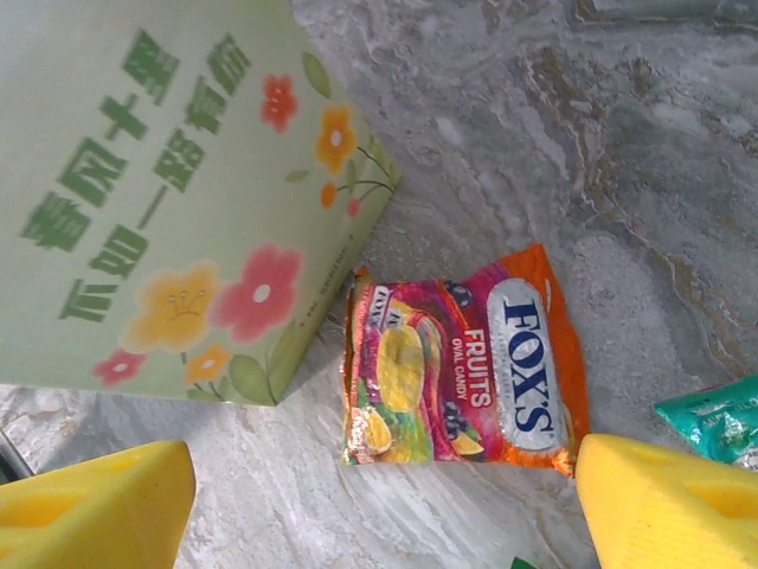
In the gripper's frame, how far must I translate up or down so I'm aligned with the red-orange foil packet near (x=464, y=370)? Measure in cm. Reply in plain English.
The TCP, moving up or down in gripper coordinates to center on the red-orange foil packet near (x=464, y=370), needs to go 8.8 cm down.

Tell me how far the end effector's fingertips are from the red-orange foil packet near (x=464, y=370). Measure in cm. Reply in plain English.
The gap between the jaw tips and the red-orange foil packet near (x=464, y=370) is about 18.4 cm.

